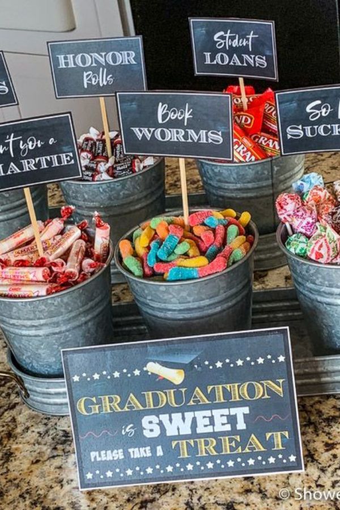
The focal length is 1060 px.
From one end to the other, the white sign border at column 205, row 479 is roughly seventeen centimetres.
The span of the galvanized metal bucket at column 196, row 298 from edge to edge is ten centimetres.
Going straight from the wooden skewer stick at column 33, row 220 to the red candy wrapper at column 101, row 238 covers six centimetres.
